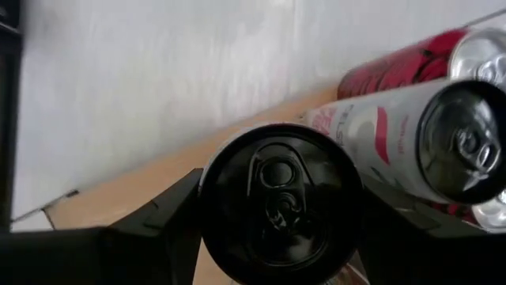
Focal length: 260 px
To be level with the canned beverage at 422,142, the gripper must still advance 1.0 centimeters.
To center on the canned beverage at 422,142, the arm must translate right.
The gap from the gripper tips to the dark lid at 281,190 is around 2.0 centimeters.
